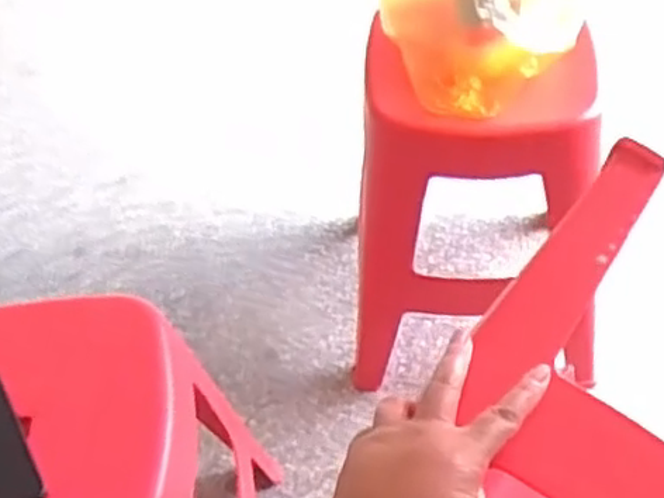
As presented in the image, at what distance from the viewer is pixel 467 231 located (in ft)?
4.866

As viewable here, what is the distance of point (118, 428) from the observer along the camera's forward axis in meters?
0.770

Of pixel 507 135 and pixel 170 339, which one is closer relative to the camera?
pixel 170 339

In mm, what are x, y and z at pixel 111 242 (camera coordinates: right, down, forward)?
(-365, -8, 1497)

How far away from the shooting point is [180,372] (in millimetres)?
850

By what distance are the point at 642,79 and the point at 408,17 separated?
136.2cm

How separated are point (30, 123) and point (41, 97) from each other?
0.064 metres

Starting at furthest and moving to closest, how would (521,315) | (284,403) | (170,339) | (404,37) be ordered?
(284,403), (404,37), (170,339), (521,315)

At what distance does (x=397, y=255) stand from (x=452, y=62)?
10.99 inches

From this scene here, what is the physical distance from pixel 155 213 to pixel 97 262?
5.85 inches

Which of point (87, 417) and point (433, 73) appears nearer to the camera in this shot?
point (87, 417)

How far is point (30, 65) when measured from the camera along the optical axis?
1.716 meters

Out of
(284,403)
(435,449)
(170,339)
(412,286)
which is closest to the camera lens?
(435,449)

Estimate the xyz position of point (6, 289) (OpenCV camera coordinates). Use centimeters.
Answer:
(-53.7, 6.9, 149.0)

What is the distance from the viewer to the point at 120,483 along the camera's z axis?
738 millimetres

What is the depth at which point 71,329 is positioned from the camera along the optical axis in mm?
841

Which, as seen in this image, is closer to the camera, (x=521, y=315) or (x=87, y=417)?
(x=521, y=315)

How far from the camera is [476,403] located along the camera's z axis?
0.524m

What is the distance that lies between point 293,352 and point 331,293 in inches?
4.69

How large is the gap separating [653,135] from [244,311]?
1082mm

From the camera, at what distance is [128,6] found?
1.865 m

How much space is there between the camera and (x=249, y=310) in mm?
1415

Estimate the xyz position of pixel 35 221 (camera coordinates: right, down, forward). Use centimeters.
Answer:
(-51.1, -4.4, 157.0)
